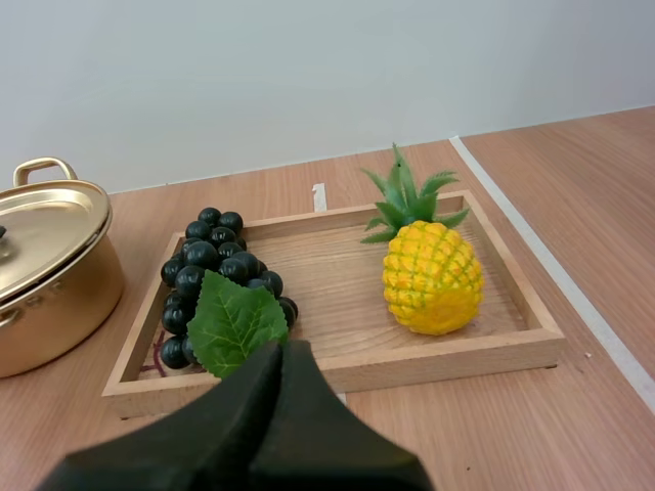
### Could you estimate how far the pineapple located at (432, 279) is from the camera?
The camera is 8.2 inches from the pineapple located at (432, 279).

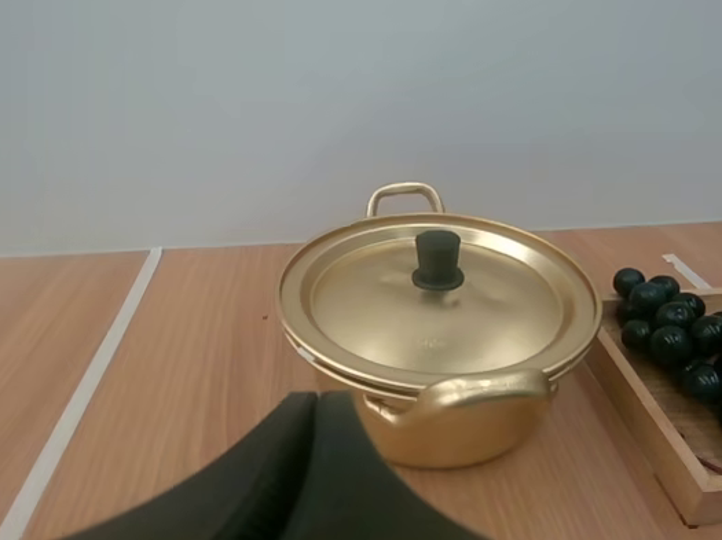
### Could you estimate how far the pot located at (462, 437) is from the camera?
The camera is 9.6 inches from the pot located at (462, 437).

